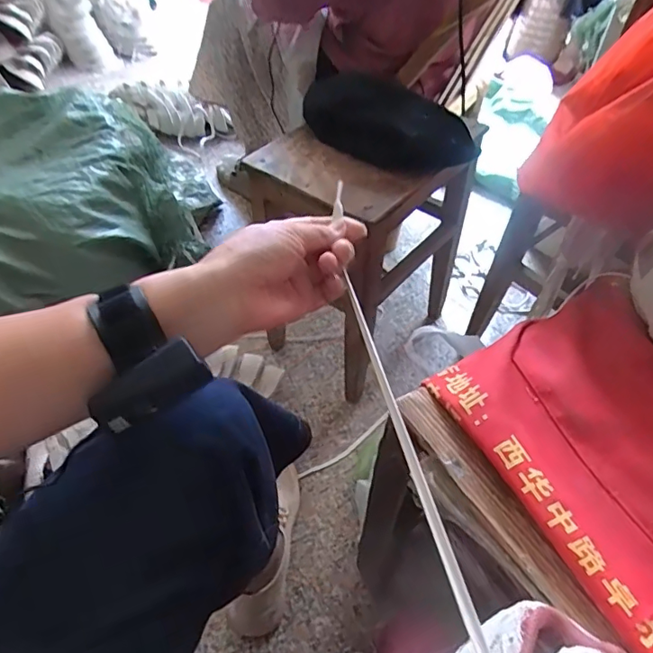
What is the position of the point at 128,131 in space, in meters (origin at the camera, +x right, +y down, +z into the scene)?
(-0.398, -0.390, 1.053)

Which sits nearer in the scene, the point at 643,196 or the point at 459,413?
the point at 459,413

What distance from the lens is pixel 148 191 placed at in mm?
1048

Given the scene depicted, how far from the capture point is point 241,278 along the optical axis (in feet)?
1.17

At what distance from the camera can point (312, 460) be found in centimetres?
91.6

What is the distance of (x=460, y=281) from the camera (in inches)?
46.68

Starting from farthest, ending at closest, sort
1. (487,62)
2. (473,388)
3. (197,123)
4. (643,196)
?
(487,62) → (197,123) → (643,196) → (473,388)

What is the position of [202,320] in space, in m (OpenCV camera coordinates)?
(-0.083, -0.004, 0.349)

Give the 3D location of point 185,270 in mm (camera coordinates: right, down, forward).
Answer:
(-92, -37, 345)

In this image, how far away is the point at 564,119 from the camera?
0.54 metres

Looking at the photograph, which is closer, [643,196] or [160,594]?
[160,594]

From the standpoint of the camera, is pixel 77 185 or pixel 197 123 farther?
pixel 197 123

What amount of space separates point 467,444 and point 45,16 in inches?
73.24

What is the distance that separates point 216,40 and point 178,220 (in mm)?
419

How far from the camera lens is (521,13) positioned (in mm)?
1904

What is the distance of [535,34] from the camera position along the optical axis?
6.664 feet

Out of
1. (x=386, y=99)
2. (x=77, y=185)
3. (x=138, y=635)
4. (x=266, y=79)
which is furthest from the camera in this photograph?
(x=266, y=79)

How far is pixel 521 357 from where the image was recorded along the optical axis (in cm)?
44.7

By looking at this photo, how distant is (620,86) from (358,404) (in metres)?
0.65

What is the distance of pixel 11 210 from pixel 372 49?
2.311 ft

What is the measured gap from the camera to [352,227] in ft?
1.38

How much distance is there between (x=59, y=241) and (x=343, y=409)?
1.884 feet

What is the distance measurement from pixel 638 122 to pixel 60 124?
38.23 inches
